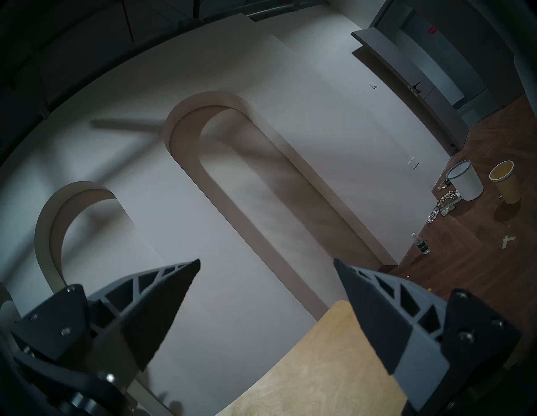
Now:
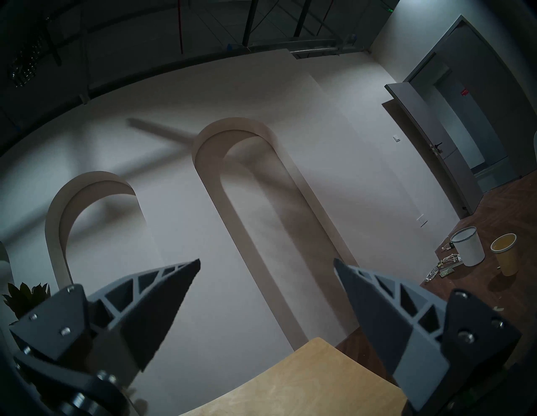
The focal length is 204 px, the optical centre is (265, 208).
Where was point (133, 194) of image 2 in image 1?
[113, 197]
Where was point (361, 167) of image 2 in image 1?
[344, 119]
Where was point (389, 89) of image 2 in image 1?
[356, 37]
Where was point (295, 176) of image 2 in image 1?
[277, 142]
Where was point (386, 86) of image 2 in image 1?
[353, 33]
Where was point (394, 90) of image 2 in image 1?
[362, 36]
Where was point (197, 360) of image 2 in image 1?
[221, 348]
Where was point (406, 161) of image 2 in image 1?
[387, 107]
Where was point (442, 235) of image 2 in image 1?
[436, 175]
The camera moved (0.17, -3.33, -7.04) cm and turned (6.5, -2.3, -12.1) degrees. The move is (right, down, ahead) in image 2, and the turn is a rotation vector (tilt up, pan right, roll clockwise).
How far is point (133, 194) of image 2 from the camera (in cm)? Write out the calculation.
In image 1: (113, 197)
Lens distortion: too large to triangulate
Estimated depth: about 162.0 cm
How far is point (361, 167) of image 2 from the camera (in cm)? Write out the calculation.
In image 1: (344, 119)
Lens distortion: small
Without the rotation = (344, 119) rotated by (-6.5, 2.3, 12.1) degrees = (365, 163)
Shift in x = 365 - 361 = 4 px, too small to triangulate
Estimated depth: about 193.5 cm
